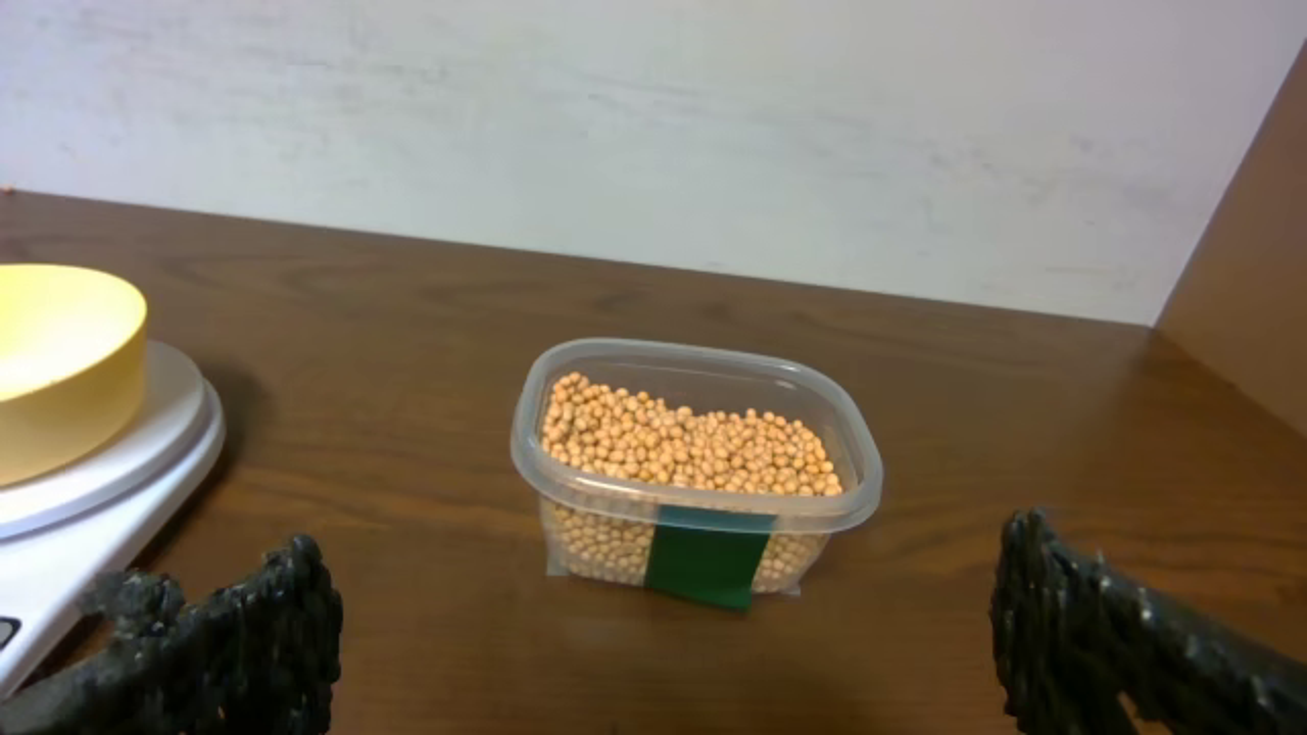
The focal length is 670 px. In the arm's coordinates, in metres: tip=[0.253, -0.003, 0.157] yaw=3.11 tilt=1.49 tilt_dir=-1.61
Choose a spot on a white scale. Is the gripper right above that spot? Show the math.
White scale: at (84, 513)
Where the gripper would land: below the image
Offset right in the image ≈ -0.211 m
Offset up in the image ≈ 0.132 m
Image right, in the arm's axes = (cos(yaw), sin(yaw)) = (cos(3.11), sin(3.11)) = (-1.000, 0.032)
Image up, in the arm's axes = (-sin(yaw), cos(yaw)) = (-0.032, -1.000)
Move = offset right * image right + offset up * image up = -0.211 * (-1.000, 0.032) + 0.132 * (-0.032, -1.000) = (0.207, -0.139) m
Target = tip + move = (0.253, -0.003) + (0.207, -0.139) = (0.460, -0.142) m
Length of the move = sqrt(0.207^2 + (-0.139)^2) = 0.249 m
Lined up (within 0.02 m)? 0.249 >= 0.02, so no
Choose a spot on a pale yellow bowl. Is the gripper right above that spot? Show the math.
Pale yellow bowl: at (70, 307)
Where the gripper would land: below the image
Offset right in the image ≈ -0.259 m
Offset up in the image ≈ 0.208 m
Image right, in the arm's axes = (cos(yaw), sin(yaw)) = (cos(3.11), sin(3.11)) = (-1.000, 0.032)
Image up, in the arm's axes = (-sin(yaw), cos(yaw)) = (-0.032, -1.000)
Move = offset right * image right + offset up * image up = -0.259 * (-1.000, 0.032) + 0.208 * (-0.032, -1.000) = (0.252, -0.216) m
Target = tip + move = (0.253, -0.003) + (0.252, -0.216) = (0.505, -0.219) m
Length of the move = sqrt(0.252^2 + (-0.216)^2) = 0.332 m
Lined up (within 0.02 m)? 0.332 >= 0.02, so no
